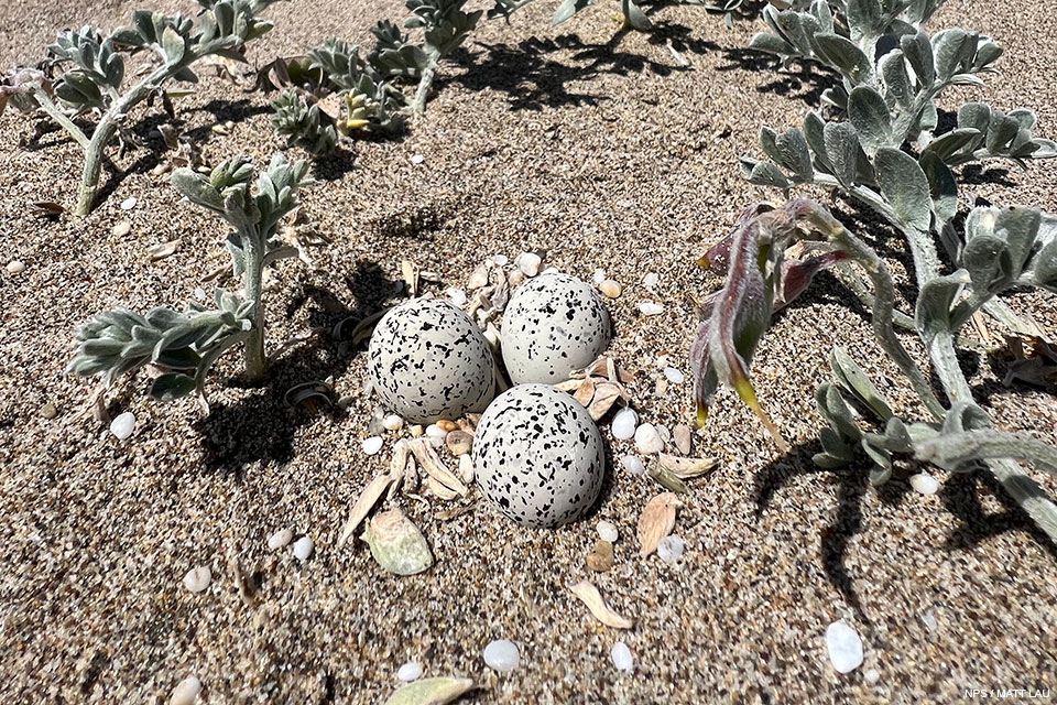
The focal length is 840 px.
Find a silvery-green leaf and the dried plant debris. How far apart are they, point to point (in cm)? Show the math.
Silvery-green leaf: pixel (904, 187), depth ~ 15.7 cm
Dried plant debris: pixel (398, 543), depth ~ 15.6 cm
Offset across the image ~ 11.6 cm
Depth offset = 15.7 - 15.6 = 0.1 cm
Distance = sqrt(offset across the image**2 + depth offset**2) = sqrt(11.6**2 + 0.1**2) = 11.6 cm
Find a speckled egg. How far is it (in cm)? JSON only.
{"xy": [538, 456], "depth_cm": 15.3}
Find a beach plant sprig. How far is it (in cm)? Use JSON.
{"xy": [228, 313], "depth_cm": 16.2}
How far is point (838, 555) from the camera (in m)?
0.149
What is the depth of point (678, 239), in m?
0.208
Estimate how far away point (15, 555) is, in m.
0.155
